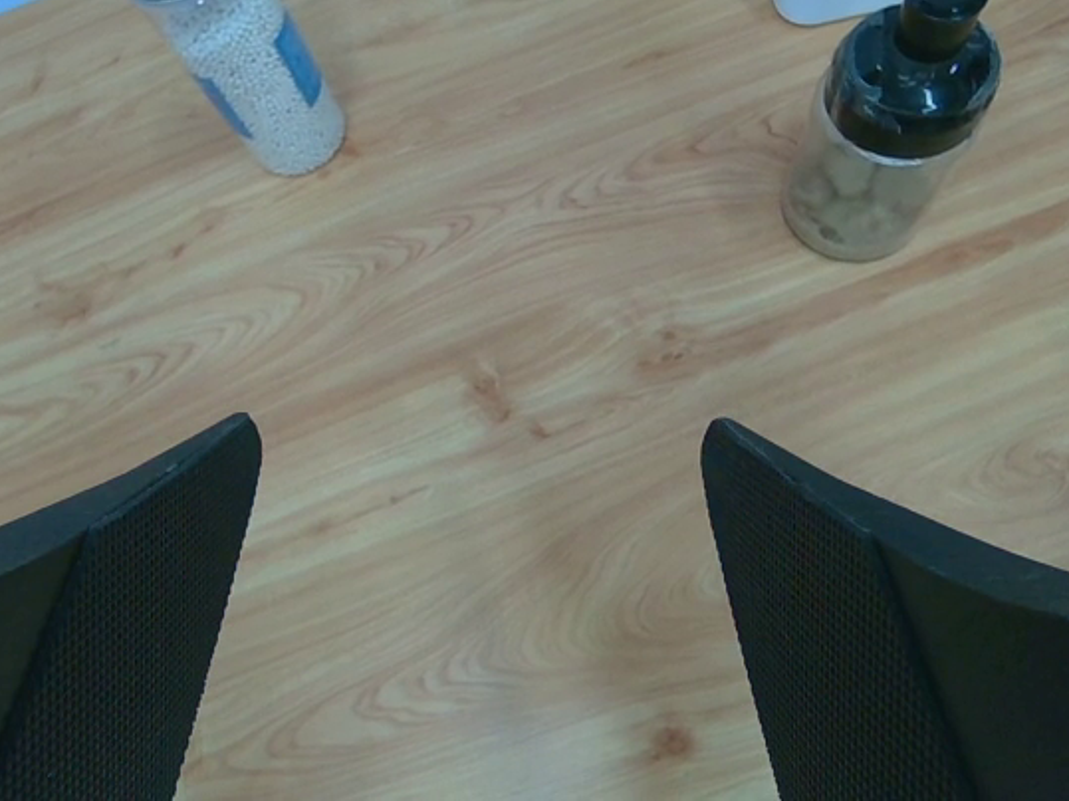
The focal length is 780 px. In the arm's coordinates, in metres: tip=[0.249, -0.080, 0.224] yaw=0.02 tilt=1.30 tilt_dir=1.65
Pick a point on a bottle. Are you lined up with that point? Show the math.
Bottle: at (905, 92)
Where the gripper would land if lowered vertically: (583, 579)
Gap right in the picture ≈ 0.134 m
Gap up in the picture ≈ 0.152 m
Picture right, in the arm's axes = (cos(yaw), sin(yaw)) = (cos(0.02), sin(0.02)) = (1.000, 0.020)
Picture up, in the arm's axes = (-sin(yaw), cos(yaw)) = (-0.020, 1.000)
Move = gap right · picture right + gap up · picture up = 0.134 · (1.000, 0.020) + 0.152 · (-0.020, 1.000) = (0.131, 0.155) m
Goal = tip + move = (0.249, -0.080) + (0.131, 0.155) = (0.380, 0.075) m
Distance to move = √(0.131² + 0.155²) = 0.203 m
Lined up (within 0.02 m)? 0.203 ≥ 0.02, so no
